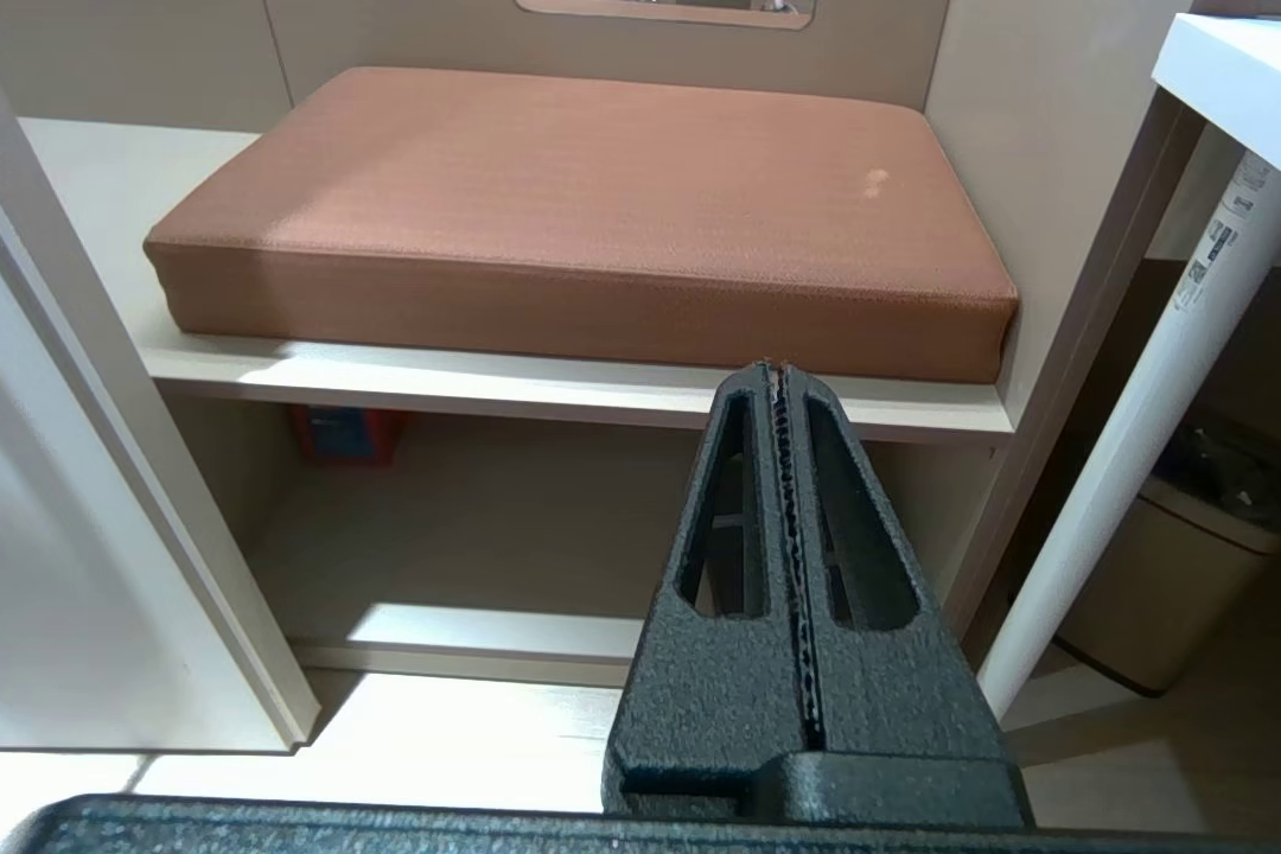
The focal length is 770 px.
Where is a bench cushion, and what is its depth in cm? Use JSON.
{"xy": [587, 202], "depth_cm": 64.8}
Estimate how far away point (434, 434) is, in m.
1.066
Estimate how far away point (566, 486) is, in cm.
101.1
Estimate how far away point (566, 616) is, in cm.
87.8
